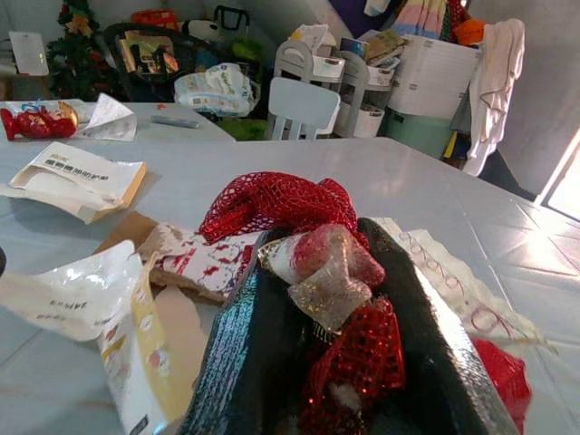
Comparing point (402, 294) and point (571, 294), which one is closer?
point (402, 294)

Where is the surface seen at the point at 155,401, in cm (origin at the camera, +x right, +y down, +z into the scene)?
(-6.0, 8.6, 16.8)

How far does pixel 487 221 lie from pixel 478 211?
3.1 centimetres

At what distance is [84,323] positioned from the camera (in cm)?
21.2

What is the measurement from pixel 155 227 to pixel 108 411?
15.0cm

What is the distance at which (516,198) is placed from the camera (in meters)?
0.627

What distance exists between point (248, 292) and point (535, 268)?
0.458 m

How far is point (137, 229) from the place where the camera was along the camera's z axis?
297mm

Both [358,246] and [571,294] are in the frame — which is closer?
[358,246]

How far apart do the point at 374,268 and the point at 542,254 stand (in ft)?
1.619

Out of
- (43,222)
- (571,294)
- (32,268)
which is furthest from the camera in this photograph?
(571,294)

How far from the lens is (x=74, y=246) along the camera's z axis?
283 millimetres

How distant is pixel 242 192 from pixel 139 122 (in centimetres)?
140.8

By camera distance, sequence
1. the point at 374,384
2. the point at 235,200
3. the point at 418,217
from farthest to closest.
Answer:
the point at 418,217
the point at 235,200
the point at 374,384

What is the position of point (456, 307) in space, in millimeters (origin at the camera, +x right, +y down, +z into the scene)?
(108, 61, 233)

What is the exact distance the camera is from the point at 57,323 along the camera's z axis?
207 millimetres

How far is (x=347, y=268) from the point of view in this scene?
6.2 cm

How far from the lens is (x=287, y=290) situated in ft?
0.214

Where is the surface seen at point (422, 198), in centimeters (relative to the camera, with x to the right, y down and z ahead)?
(19.9, -2.0, 53.9)

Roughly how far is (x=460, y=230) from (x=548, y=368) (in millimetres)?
217

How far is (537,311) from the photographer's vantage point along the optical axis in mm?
340

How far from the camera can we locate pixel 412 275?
2.76 inches

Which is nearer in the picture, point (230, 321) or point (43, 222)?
point (230, 321)
